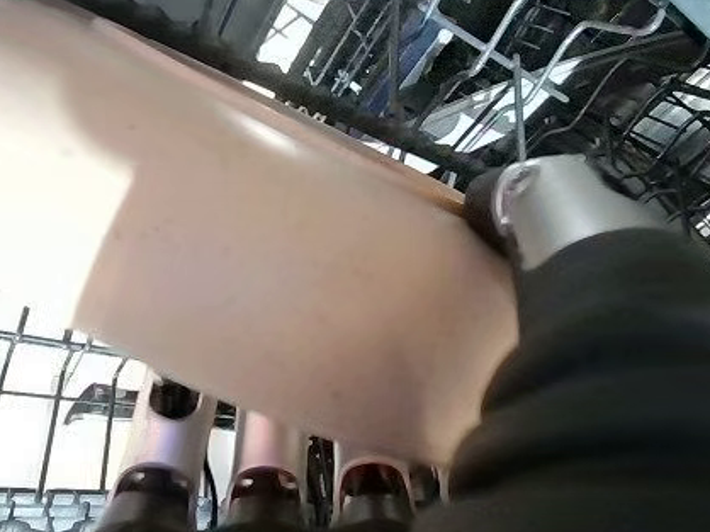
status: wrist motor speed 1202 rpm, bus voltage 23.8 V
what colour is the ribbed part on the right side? The ribbed part is black.
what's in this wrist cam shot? A robot hand with dark ribbed and silver parts is next to a large smooth pale object, with wire racks like a dishwasher's around it.
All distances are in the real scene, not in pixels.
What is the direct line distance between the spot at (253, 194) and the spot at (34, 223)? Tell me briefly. approx 32 millimetres
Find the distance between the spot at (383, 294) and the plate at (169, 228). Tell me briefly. Around 34 millimetres.
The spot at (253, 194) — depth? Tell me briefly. 76 millimetres or so.
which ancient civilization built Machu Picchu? the Inca
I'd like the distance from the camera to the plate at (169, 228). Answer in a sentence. Its depth is about 74 millimetres.
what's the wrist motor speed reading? 1202 rpm
